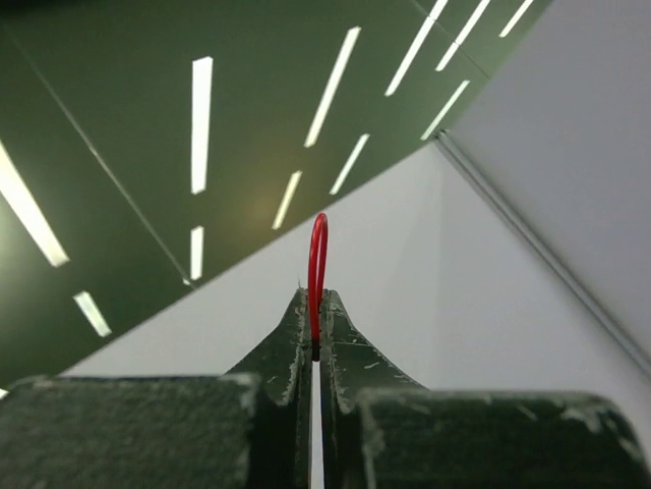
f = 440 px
From the viewpoint of this photo, point x=203, y=318 is 75cm away.
The straight-line distance between point x=532, y=263 and point x=458, y=388 is 35cm.
Point x=566, y=281 lies at roughly 98cm from the camera.
Measured from the camera, point x=532, y=263 is 99cm away.
Comparing how far point x=458, y=388 and point x=527, y=253 are from the camera, the farther is point x=527, y=253.
Judging by eye, point x=337, y=119 is 172cm from the camera.
The scene depth at point x=622, y=172 is 79cm.
